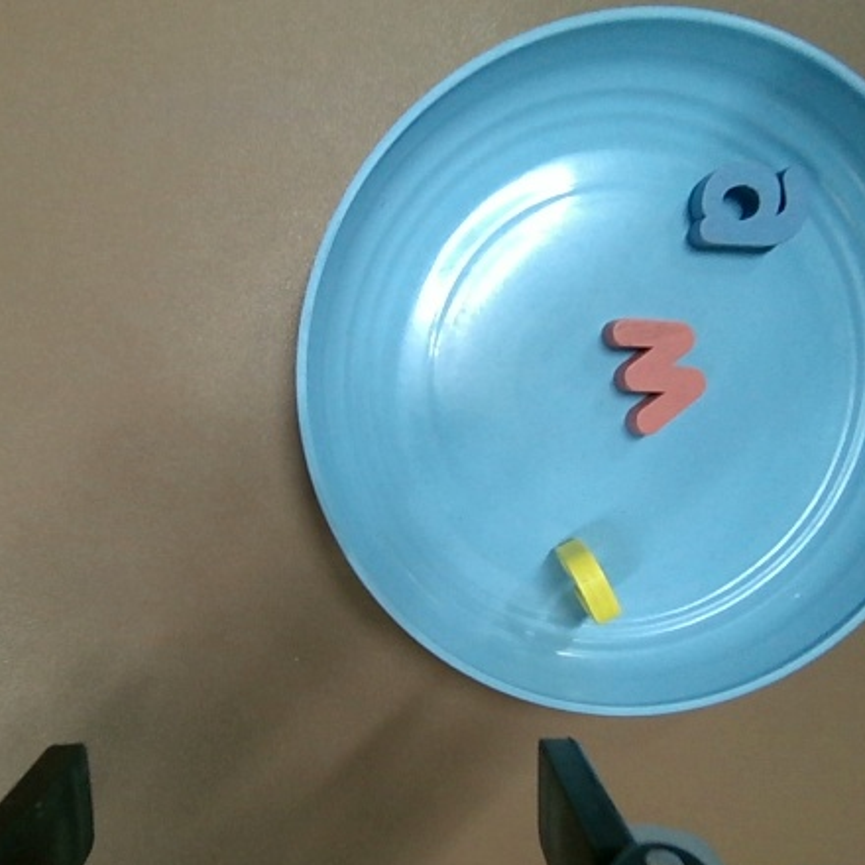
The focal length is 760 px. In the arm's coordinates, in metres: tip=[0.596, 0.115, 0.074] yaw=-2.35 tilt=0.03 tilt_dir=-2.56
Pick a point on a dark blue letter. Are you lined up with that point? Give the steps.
Dark blue letter: pixel (744, 207)
Where the gripper would land: (323, 632)
Offset right in the picture ≈ 0.130 m
Offset up in the picture ≈ 0.131 m
Picture right, in the arm's axes = (cos(yaw), sin(yaw)) = (cos(-2.35), sin(-2.35)) = (-0.703, -0.711)
Picture up, in the arm's axes = (-sin(yaw), cos(yaw)) = (0.711, -0.703)
Move = offset right × picture right + offset up × picture up = 0.130 × (-0.703, -0.711) + 0.131 × (0.711, -0.703) = (0.002, -0.185) m
Goal = tip + move = (0.596, 0.115) + (0.002, -0.185) = (0.598, -0.070) m
Distance to move = √(0.002² + (-0.185)²) = 0.185 m
Lined up (within 0.02 m)? 0.185 ≥ 0.02, so no
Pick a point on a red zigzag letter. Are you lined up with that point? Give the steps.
Red zigzag letter: pixel (655, 376)
Where the gripper would land: (323, 632)
Offset right in the picture ≈ 0.102 m
Offset up in the picture ≈ 0.081 m
Picture right, in the arm's axes = (cos(yaw), sin(yaw)) = (cos(-2.35), sin(-2.35)) = (-0.703, -0.711)
Picture up, in the arm's axes = (-sin(yaw), cos(yaw)) = (0.711, -0.703)
Move = offset right × picture right + offset up × picture up = 0.102 × (-0.703, -0.711) + 0.081 × (0.711, -0.703) = (-0.014, -0.129) m
Goal = tip + move = (0.596, 0.115) + (-0.014, -0.129) = (0.582, -0.014) m
Distance to move = √((-0.014)² + (-0.129)²) = 0.130 m
Lined up (within 0.02 m)? 0.130 ≥ 0.02, so no
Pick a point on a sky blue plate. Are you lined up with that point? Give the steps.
Sky blue plate: pixel (431, 260)
Where the gripper would land: (323, 632)
Offset right in the picture ≈ 0.034 m
Offset up in the picture ≈ 0.115 m
Picture right, in the arm's axes = (cos(yaw), sin(yaw)) = (cos(-2.35), sin(-2.35)) = (-0.703, -0.711)
Picture up, in the arm's axes = (-sin(yaw), cos(yaw)) = (0.711, -0.703)
Move = offset right × picture right + offset up × picture up = 0.034 × (-0.703, -0.711) + 0.115 × (0.711, -0.703) = (0.058, -0.105) m
Goal = tip + move = (0.596, 0.115) + (0.058, -0.105) = (0.654, 0.010) m
Distance to move = √(0.058² + (-0.105)²) = 0.120 m
Lined up (within 0.02 m)? 0.120 ≥ 0.02, so no
